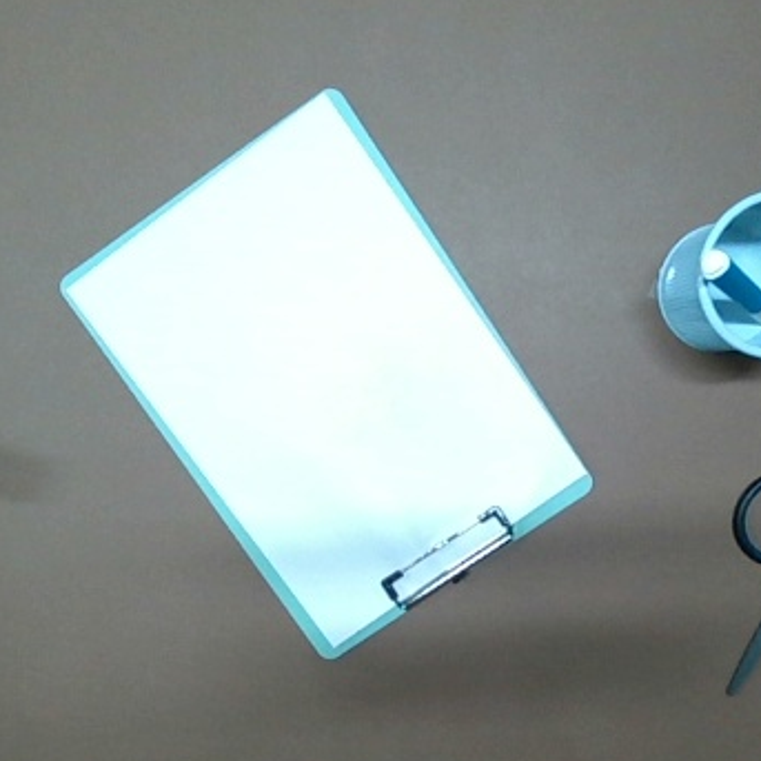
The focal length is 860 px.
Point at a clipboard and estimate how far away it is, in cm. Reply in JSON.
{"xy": [289, 318], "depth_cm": 56.2}
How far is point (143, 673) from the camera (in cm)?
60.0
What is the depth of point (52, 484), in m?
0.582
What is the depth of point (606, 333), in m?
0.563
